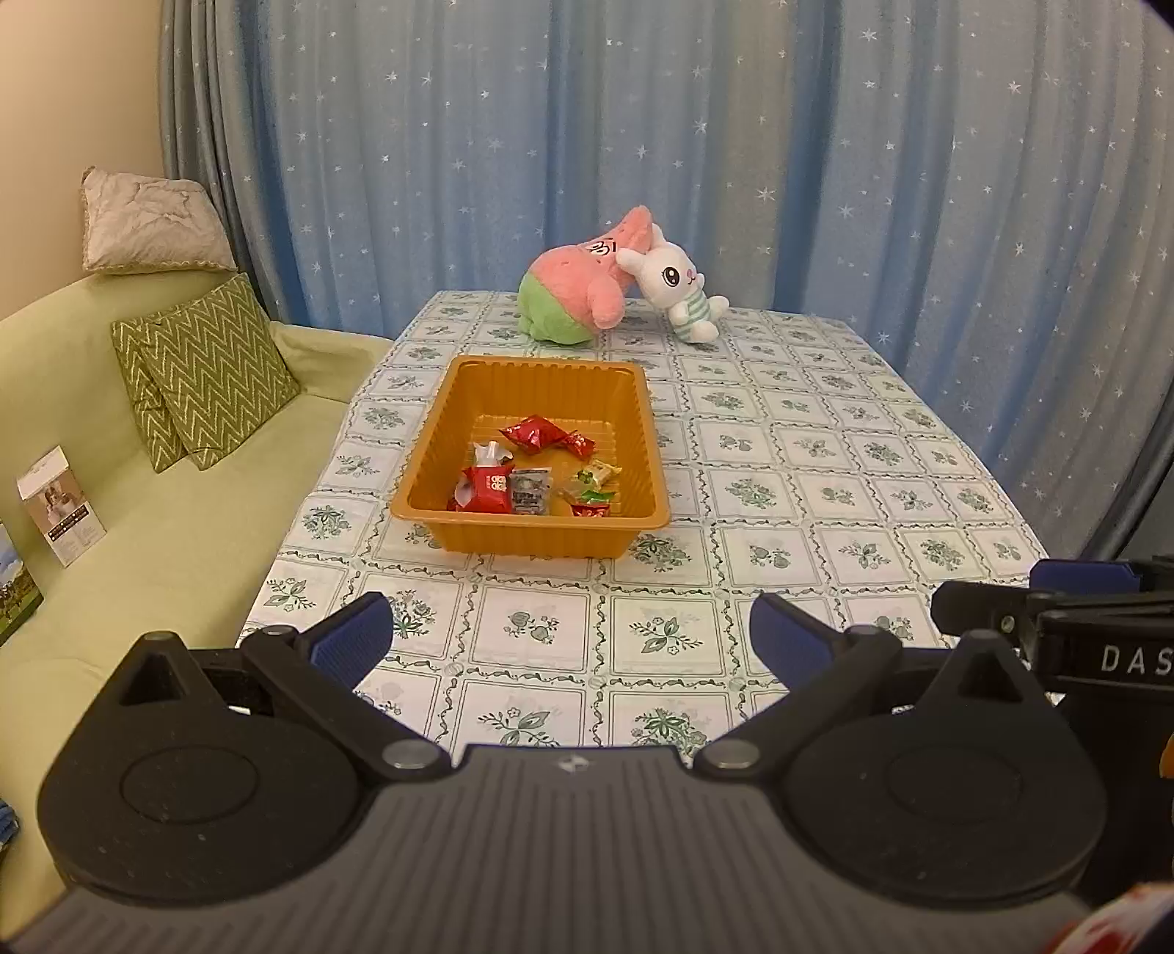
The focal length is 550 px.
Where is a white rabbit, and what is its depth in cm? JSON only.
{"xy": [666, 276], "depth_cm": 75.2}
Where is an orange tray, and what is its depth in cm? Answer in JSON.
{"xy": [596, 398], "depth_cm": 61.8}
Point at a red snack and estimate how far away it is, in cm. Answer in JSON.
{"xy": [536, 432], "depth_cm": 55.6}
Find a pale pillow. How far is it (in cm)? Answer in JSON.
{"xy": [144, 223], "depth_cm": 93.2}
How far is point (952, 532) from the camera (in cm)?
48.8
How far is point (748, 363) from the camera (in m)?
0.77
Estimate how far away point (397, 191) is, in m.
1.11
